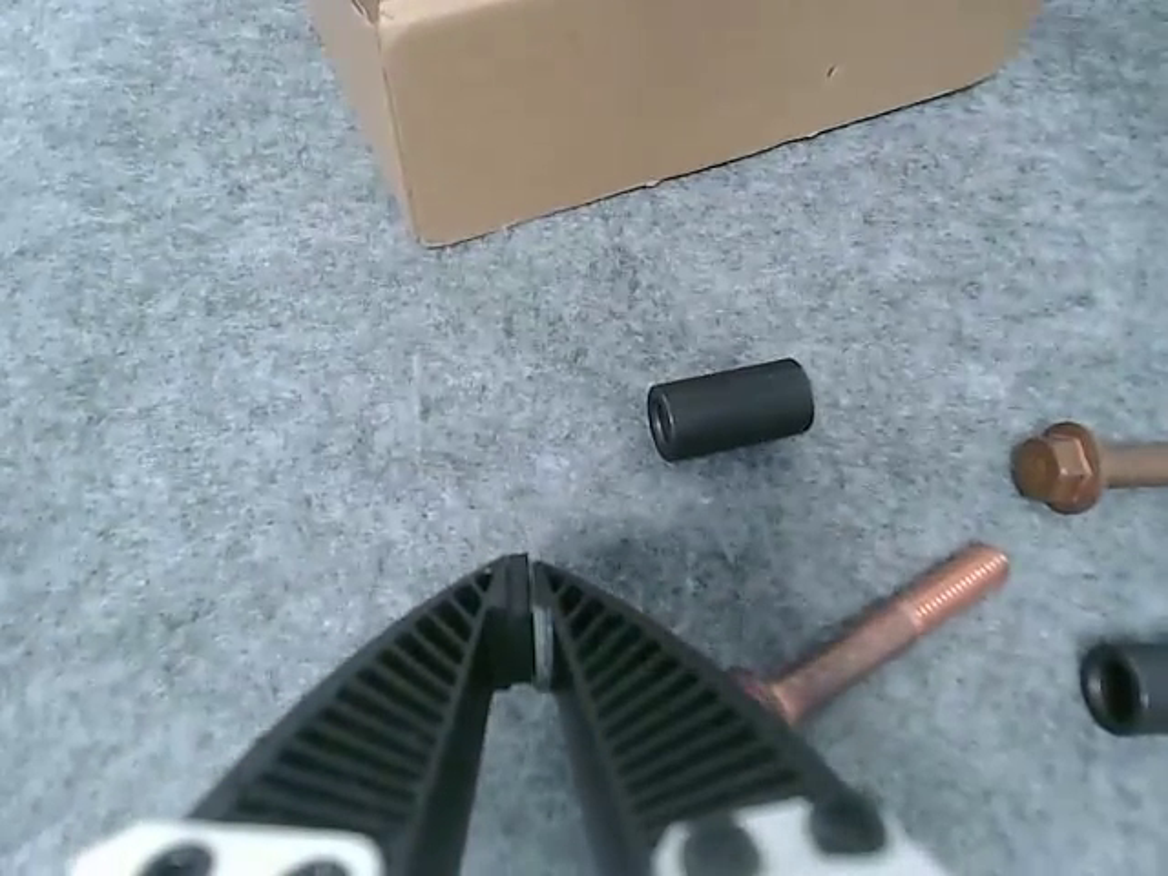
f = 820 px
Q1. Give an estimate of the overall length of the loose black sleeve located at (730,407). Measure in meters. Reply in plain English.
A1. From one end to the other, the loose black sleeve located at (730,407) is roughly 0.037 m.

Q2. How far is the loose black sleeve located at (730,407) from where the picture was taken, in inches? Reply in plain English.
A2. The estimated depth of the loose black sleeve located at (730,407) from the camera is 7.2 in.

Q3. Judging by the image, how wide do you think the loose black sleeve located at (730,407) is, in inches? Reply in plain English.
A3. Side to side, the width of the loose black sleeve located at (730,407) is about 0.7 in.

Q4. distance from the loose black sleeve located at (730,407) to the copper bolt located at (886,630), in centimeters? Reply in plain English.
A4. distance from the loose black sleeve located at (730,407) to the copper bolt located at (886,630) is roughly 5.6 cm

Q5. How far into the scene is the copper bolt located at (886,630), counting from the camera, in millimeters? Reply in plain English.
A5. The copper bolt located at (886,630) sits 167 mm from the camera.

